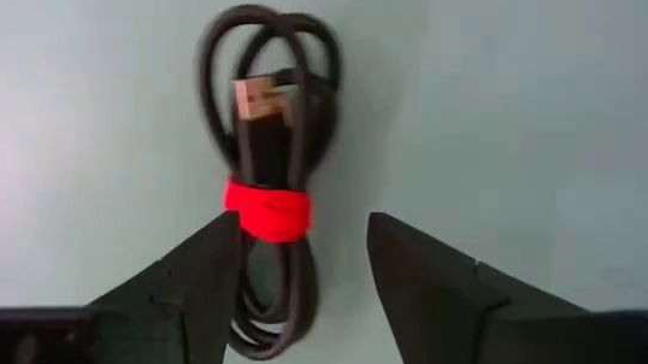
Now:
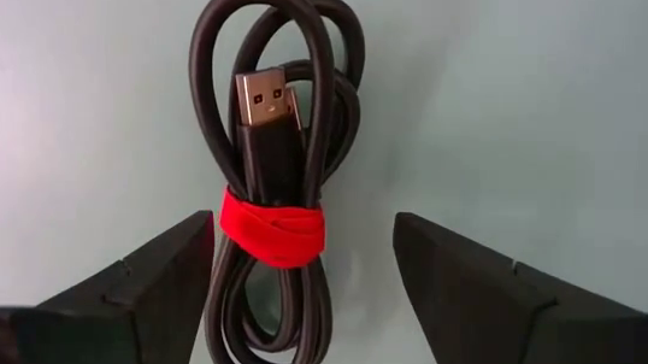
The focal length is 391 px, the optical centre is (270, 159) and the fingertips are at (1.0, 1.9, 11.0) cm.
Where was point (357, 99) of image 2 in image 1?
[335, 99]
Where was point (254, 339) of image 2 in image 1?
[253, 310]
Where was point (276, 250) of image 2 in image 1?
[268, 226]
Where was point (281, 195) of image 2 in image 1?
[271, 179]
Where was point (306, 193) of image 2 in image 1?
[292, 179]
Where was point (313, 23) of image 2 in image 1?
[296, 38]
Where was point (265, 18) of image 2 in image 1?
[254, 35]
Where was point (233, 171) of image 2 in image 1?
[230, 161]
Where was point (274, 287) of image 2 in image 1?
[268, 262]
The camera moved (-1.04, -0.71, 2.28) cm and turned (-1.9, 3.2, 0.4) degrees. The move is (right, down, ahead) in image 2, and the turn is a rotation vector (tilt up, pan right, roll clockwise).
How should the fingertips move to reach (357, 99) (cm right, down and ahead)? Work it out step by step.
Match in image 1: (335, 99)
Lens distortion: small
Without the rotation = (335, 99) rotated by (1.9, -3.2, -0.4) degrees = (313, 86)
Disparity in x = 313 - 357 = -44 px
Pixels from centre = 313 - 270 = 43 px
Depth = (focal length * move right - pixels from centre * move ahead) / disparity = (391 * (-1.04) - 43 * 2.28) / (-44) = (-406.64 - 98.04) / (-44) = -504.68 / (-44) = 11.5 cm
Right of the camera = (x - centre x) * depth / focal length = (357 - 270) * 11.5 / 391 = 2.6 cm
Down from the camera = (y - centre y) * depth / focal length = (99 - 159) * 11.5 / 391 = -1.8 cm
From the fingertips = (right, down, depth) - fingertips = (2.6, -1.8, 11.5) - (1.0, 1.9, 11.0) = (1.6, -3.7, 0.5) cm
If I closed now, would that point be between the fingertips? no
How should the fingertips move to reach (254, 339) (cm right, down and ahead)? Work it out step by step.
Match in image 1: (253, 310)
Lens distortion: small
Without the rotation = (253, 310) rotated by (1.9, -3.2, -0.4) degrees = (232, 296)
Disparity in y = 296 - 339 = -43 px
Pixels from centre = 296 - 159 = 137 px
Depth = (focal length * move down - pixels from centre * move ahead) / disparity = (391 * (-0.71) - 137 * 2.28) / (-43) = (-277.61 - 312.36) / (-43) = -589.97 / (-43) = 13.7 cm
Right of the camera = (x - centre x) * depth / focal length = (254 - 270) * 13.7 / 391 = -0.6 cm
Down from the camera = (y - centre y) * depth / focal length = (339 - 159) * 13.7 / 391 = 6.3 cm
From the fingertips = (right, down, depth) - fingertips = (-0.6, 6.3, 13.7) - (1.0, 1.9, 11.0) = (-1.6, 4.4, 2.7) cm
If I closed now, would that point be between the fingertips? no
